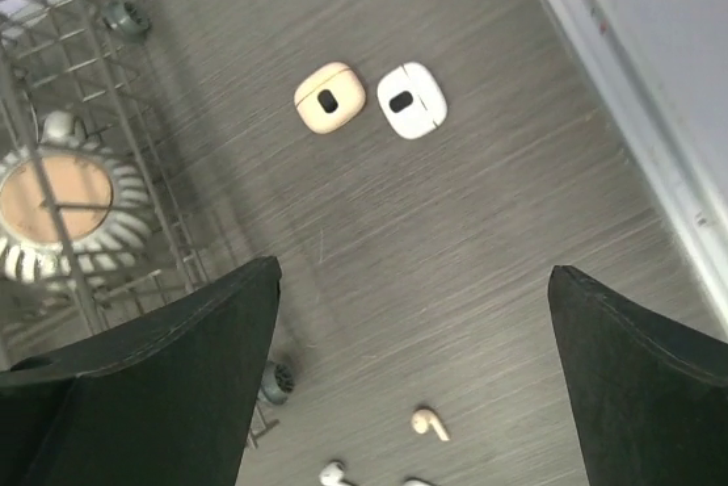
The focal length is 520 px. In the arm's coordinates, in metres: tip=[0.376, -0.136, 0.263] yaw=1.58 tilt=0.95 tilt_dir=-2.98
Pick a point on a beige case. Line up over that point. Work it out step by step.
Beige case: pixel (333, 78)
Spot straight below the gripper: (486, 256)
Gap right in the picture ≈ -0.112 m
Gap up in the picture ≈ 0.134 m
Picture right, in the arm's axes = (cos(yaw), sin(yaw)) = (cos(1.58), sin(1.58)) = (-0.009, 1.000)
Picture up, in the arm's axes = (-sin(yaw), cos(yaw)) = (-1.000, -0.009)
Move = gap right × picture right + gap up × picture up = -0.112 × (-0.009, 1.000) + 0.134 × (-1.000, -0.009) = (-0.133, -0.113) m
Goal = tip + move = (0.376, -0.136) + (-0.133, -0.113) = (0.243, -0.249) m
Distance to move = √((-0.133)² + (-0.113)²) = 0.175 m
Lined up to begin with (within 0.02 m)? 0.175 ≥ 0.02, so no
